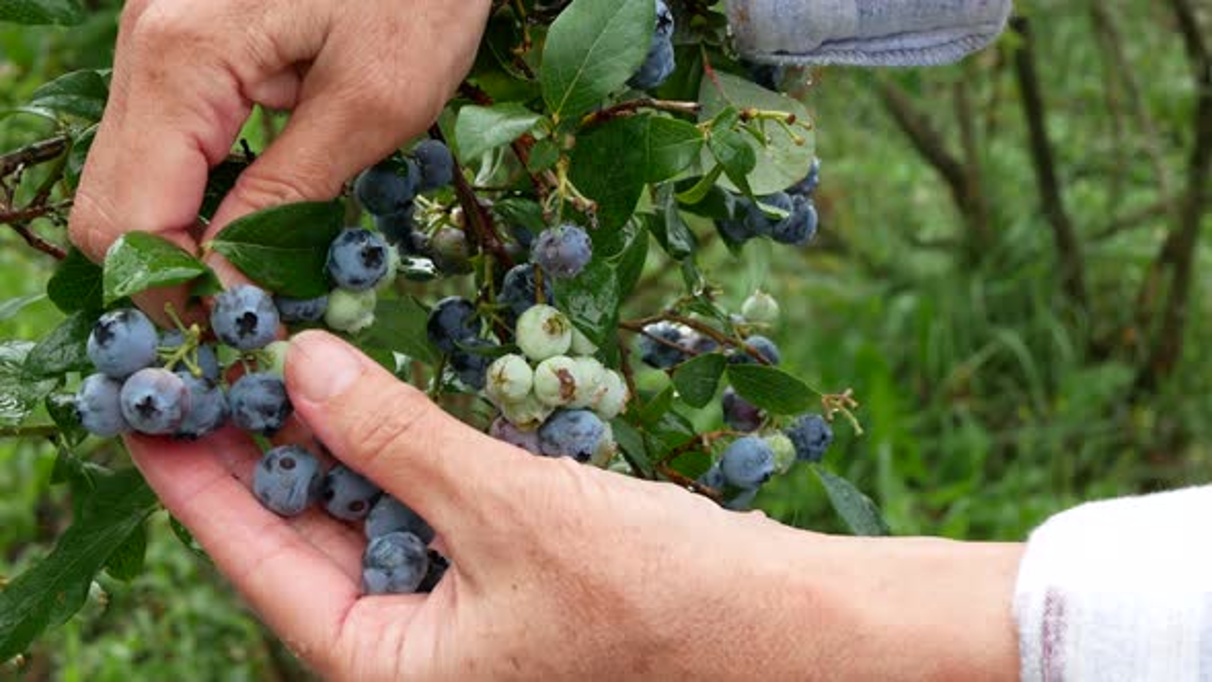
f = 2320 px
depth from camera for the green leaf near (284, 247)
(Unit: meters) 0.537 meters or so.
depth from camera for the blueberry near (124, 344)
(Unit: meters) 0.517 meters or so.
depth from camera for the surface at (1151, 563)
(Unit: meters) 0.536 meters or so.
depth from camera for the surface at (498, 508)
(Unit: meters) 0.542 meters or so.
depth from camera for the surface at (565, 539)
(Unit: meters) 0.544 meters or so.
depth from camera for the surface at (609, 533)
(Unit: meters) 0.543 meters or so.
